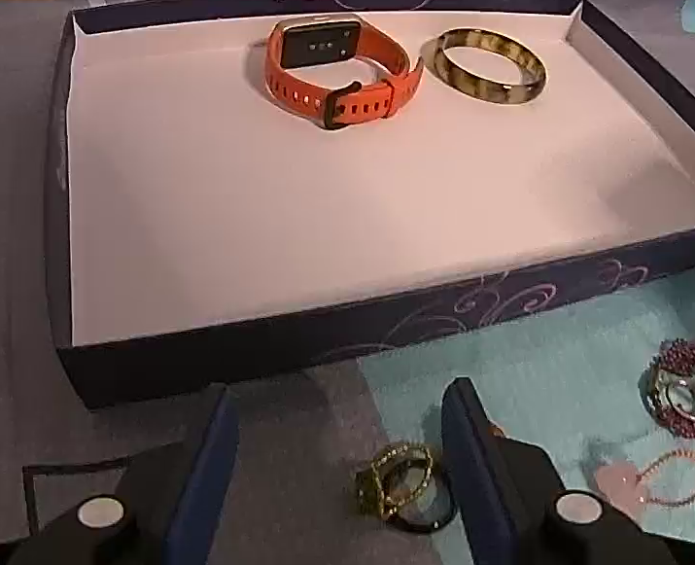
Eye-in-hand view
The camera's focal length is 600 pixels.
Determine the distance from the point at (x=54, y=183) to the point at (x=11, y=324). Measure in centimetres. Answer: roughly 5 centimetres
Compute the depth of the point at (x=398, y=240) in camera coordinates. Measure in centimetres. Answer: roughly 21 centimetres
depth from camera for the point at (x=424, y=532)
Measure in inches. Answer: roughly 6 inches
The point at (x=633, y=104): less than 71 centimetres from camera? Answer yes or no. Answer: yes
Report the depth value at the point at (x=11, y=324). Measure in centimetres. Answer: roughly 17 centimetres
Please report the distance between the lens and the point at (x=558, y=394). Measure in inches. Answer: roughly 7 inches
